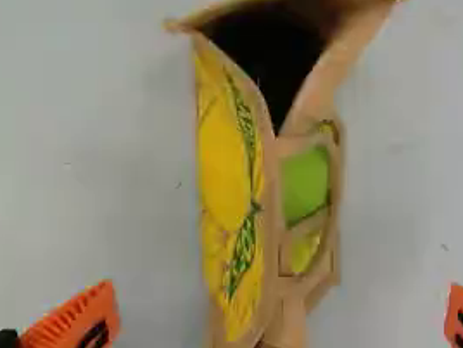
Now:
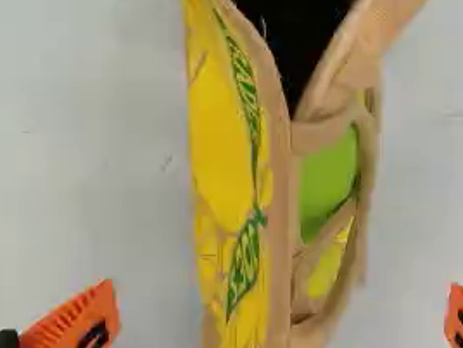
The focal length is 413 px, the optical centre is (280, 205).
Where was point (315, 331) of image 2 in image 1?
[296, 286]
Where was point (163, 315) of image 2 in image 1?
[172, 316]
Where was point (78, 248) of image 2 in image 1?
[104, 258]
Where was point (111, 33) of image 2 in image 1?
[138, 88]
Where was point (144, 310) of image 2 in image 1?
[156, 312]
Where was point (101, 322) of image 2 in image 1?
on the gripper
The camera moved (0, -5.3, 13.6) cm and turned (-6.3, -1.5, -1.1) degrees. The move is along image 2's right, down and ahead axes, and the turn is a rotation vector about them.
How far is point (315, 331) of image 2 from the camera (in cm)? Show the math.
Match in image 1: (296, 286)
Lens distortion: small
Without the rotation = (296, 286) rotated by (6.3, 1.5, 1.1) degrees = (305, 240)
Shift in y = 240 − 331 = -91 px
Pixels from centre = 240 − 205 = 35 px
Depth = (focal length × move down − pixels from centre × move ahead) ÷ shift = (413 × (-5.3) − 35 × 13.6) ÷ (-91) = (-2188.9 − 476) ÷ (-91) = -2664.9 ÷ (-91) = 29.3 cm
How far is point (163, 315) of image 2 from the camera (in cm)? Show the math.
Match in image 1: (172, 316)
Lens distortion: small
Without the rotation = (172, 316) rotated by (6.3, 1.5, 1.1) degrees = (184, 266)
Shift in y = 266 − 315 = -49 px
Pixels from centre = 266 − 205 = 61 px
Depth = (focal length × move down − pixels from centre × move ahead) ÷ shift = (413 × (-5.3) − 61 × 13.6) ÷ (-49) = (-2188.9 − 829.6) ÷ (-49) = -3018.5 ÷ (-49) = 61.6 cm
